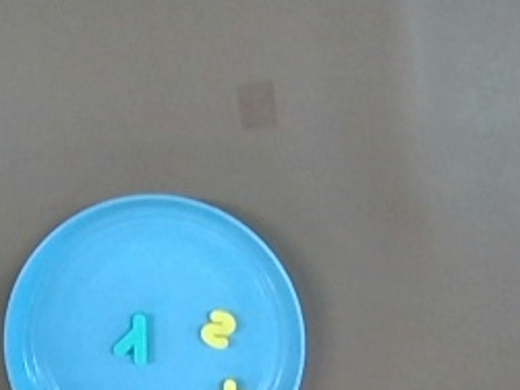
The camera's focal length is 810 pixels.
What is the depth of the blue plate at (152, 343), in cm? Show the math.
True size ≈ 19.9 cm
Opposite edges: (3, 343), (305, 343)
Size in pixels = 305 - 3 = 302 px
Distance from the camera = focal length * true size / size in pixels = 810 * 19.9 / 302 = 53.4 cm
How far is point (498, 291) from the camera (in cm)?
53.6
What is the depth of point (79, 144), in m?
0.534
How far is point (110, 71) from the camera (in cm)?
52.7
